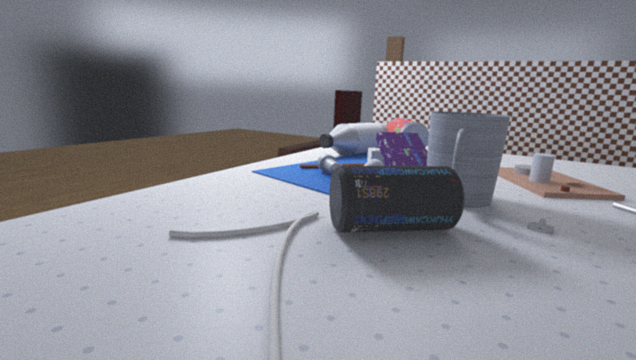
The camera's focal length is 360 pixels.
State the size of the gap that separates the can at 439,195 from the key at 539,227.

around 3.6 inches

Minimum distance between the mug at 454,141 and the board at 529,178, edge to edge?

around 3.4 inches

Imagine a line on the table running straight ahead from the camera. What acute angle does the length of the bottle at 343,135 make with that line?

around 48°

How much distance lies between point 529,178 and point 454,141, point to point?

around 9.0 inches

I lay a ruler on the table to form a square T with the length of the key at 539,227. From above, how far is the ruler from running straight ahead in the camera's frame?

around 53°

